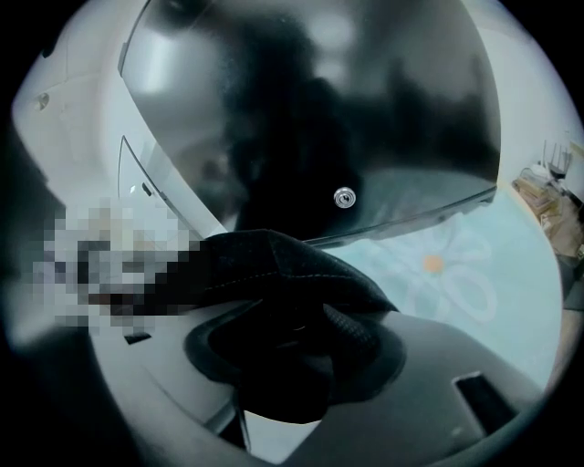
> How far is the point at column 408, row 291 located from the point at column 395, row 265, in millimetres?
31 millimetres.
> I want to know how far the point at column 365, row 184 is from the camera. Report lengths in millimetres.
114 millimetres.
> How far would I have to move to get from the point at column 243, row 145 to the point at column 365, row 184 in a straight line, in millimetres?
124 millimetres.
> How much distance separates the camera from the point at column 395, row 265, in millimetres?
126 millimetres.
> In this photo, does the point at column 408, row 291 lie less than 180 millimetres from the point the shot was taken from?
Yes.
